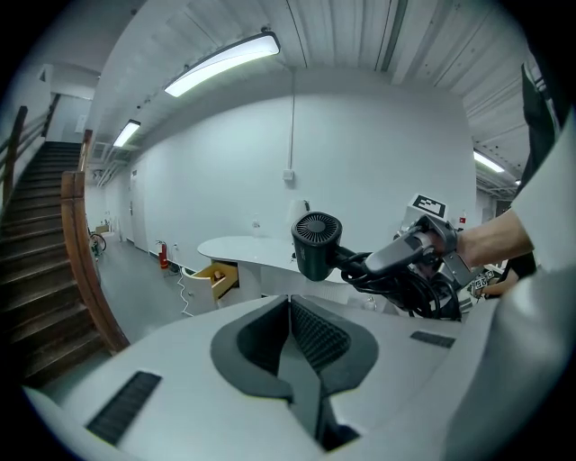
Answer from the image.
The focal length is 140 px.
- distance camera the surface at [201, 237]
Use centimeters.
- 151.4 cm
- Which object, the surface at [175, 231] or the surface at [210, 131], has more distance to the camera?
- the surface at [175, 231]
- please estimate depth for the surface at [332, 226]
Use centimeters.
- 18.3 cm
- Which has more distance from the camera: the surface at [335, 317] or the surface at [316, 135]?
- the surface at [316, 135]
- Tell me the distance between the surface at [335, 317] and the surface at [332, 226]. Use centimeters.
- 13.0 cm
